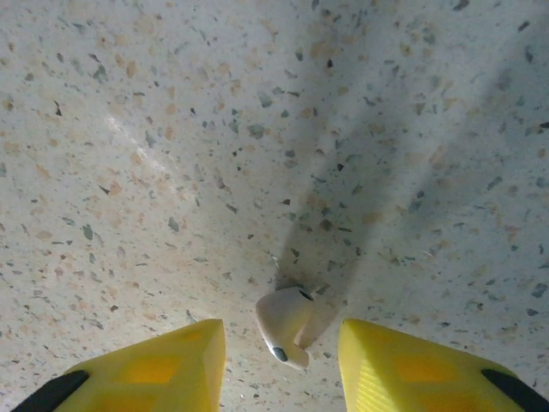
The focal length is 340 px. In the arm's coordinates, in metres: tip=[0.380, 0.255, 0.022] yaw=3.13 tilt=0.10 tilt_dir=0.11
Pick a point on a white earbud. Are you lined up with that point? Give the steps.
White earbud: pixel (283, 312)
Where the gripper would land: (280, 334)
Error right in the image ~ 0.001 m
Error up in the image ~ 0.008 m
Image right, in the arm's axes = (cos(yaw), sin(yaw)) = (cos(3.13), sin(3.13)) = (-1.000, 0.012)
Image up, in the arm's axes = (-sin(yaw), cos(yaw)) = (-0.012, -1.000)
Move = error right * image right + error up * image up = 0.001 * (-1.000, 0.012) + 0.008 * (-0.012, -1.000) = (-0.001, -0.008) m
Target = tip + move = (0.380, 0.255) + (-0.001, -0.008) = (0.379, 0.247) m
Distance to move = sqrt((-0.001)**2 + (-0.008)**2) = 0.008 m
Lined up (within 0.02 m)? 0.008 < 0.02, so yes
